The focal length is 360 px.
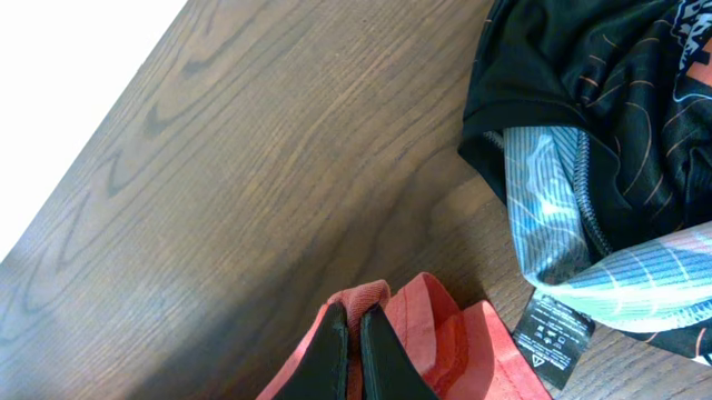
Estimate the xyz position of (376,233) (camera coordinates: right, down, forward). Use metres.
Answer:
(0.015, 0.023, 0.233)

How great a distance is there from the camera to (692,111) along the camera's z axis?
0.137m

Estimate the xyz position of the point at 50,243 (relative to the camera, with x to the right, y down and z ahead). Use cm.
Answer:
(-39.5, 6.0, 46.7)

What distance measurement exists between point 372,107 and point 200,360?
0.251 metres

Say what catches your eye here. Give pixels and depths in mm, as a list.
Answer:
- rumpled black garment (602,100): 166 mm

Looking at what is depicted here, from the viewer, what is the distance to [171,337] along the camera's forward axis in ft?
1.066

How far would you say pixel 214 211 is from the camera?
12.38 inches

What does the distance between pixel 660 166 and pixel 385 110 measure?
148mm

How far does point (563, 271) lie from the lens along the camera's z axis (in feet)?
0.503

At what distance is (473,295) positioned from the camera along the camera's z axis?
200 mm

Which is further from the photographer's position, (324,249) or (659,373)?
(324,249)

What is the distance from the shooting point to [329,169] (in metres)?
0.258

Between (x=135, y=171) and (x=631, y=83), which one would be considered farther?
(x=135, y=171)

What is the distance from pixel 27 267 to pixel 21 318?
68 mm

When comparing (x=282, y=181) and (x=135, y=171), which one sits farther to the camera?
(x=135, y=171)

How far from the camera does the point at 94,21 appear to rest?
1.133ft

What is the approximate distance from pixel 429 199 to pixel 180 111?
0.271m

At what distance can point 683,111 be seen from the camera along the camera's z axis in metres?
0.139
